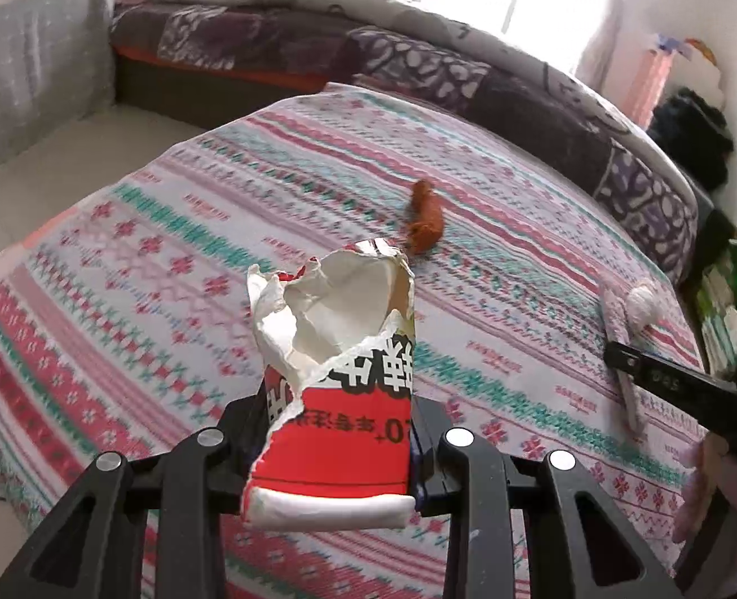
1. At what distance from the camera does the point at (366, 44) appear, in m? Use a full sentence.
The z-distance from the camera to the point at (366, 44) is 0.515 m.
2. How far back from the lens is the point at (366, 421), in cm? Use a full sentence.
Along the camera's viewing axis, the point at (366, 421) is 7.6 cm out.
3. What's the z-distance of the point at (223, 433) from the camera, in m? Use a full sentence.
The z-distance from the camera to the point at (223, 433) is 0.076 m.
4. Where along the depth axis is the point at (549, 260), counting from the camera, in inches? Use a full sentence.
The camera is separated from the point at (549, 260) by 11.4 in.
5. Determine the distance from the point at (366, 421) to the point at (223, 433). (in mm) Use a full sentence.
From the point at (366, 421) to the point at (223, 433) it is 35 mm.
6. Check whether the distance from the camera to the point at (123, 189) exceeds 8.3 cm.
Yes
